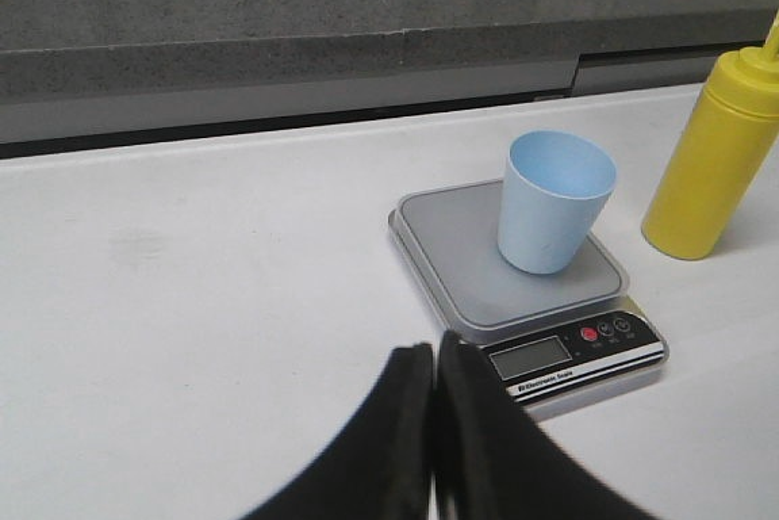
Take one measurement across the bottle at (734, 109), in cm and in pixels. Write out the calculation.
Real span: about 6.1 cm
Opposite edges: (700, 92), (777, 132)
Apparent span = sqrt((777 - 700)^2 + (132 - 92)^2) = 87 px
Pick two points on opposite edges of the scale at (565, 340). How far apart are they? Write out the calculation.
Real span: about 20.8 cm
Opposite edges: (435, 191), (624, 392)
Apparent span = sqrt((624 - 435)^2 + (392 - 191)^2) = 276 px
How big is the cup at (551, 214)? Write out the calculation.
Real span: about 10.1 cm
Opposite edges: (539, 274), (569, 134)
Apparent span = sqrt((569 - 539)^2 + (274 - 134)^2) = 143 px
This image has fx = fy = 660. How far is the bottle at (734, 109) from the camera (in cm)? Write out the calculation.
Depth = focal length * real span / apparent span = 660 * 6.1 / 87 = 46.3 cm
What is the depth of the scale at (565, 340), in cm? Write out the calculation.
Depth = focal length * real span / apparent span = 660 * 20.8 / 276 = 49.7 cm
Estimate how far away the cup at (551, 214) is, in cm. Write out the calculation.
Depth = focal length * real span / apparent span = 660 * 10.1 / 143 = 46.6 cm
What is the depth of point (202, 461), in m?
0.384
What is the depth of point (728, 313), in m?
0.531
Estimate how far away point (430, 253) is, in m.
0.484
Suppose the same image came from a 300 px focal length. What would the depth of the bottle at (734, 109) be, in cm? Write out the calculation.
Depth = focal length * real span / apparent span = 300 * 6.1 / 87 = 21.0 cm
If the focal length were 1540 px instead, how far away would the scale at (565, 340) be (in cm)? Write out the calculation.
Depth = focal length * real span / apparent span = 1540 * 20.8 / 276 = 116.1 cm
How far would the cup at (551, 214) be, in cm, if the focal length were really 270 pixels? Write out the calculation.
Depth = focal length * real span / apparent span = 270 * 10.1 / 143 = 19.1 cm
